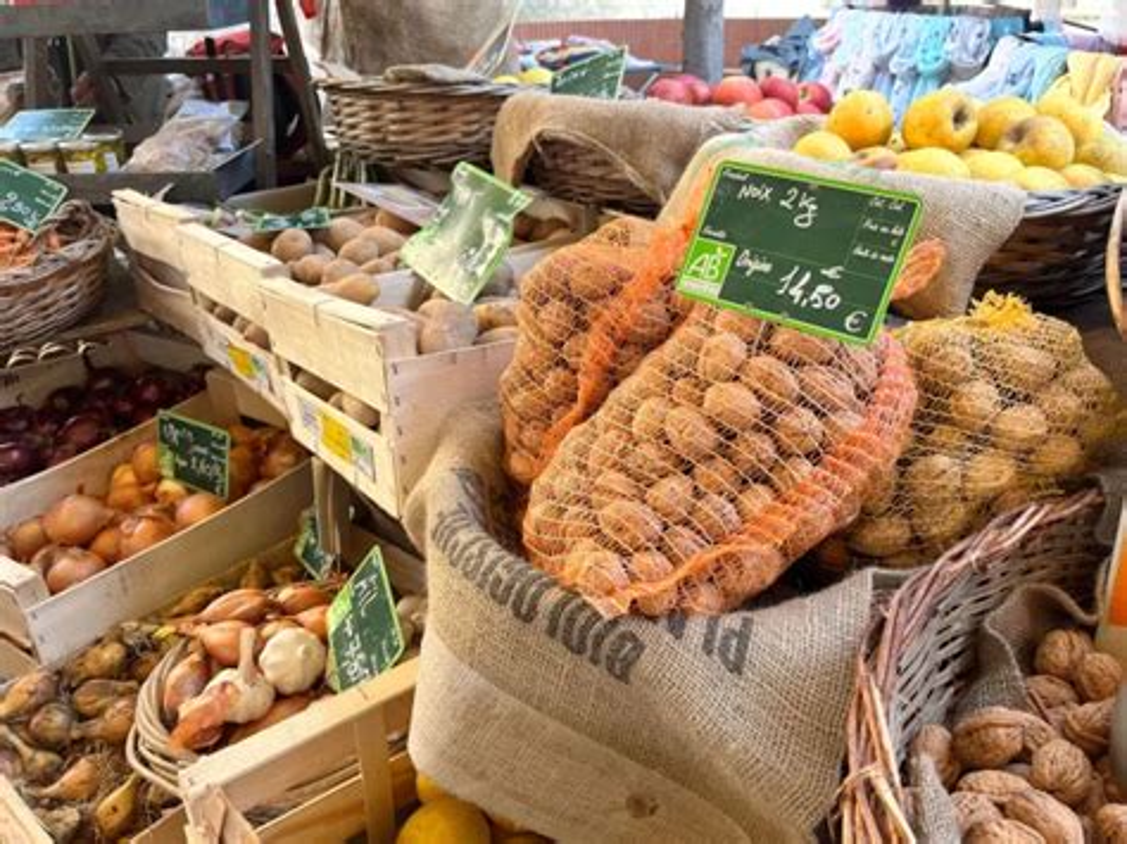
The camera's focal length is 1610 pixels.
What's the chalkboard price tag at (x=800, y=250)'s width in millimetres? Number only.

145

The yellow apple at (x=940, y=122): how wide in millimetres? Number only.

65

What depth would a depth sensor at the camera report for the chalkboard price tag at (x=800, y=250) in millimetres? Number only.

1115

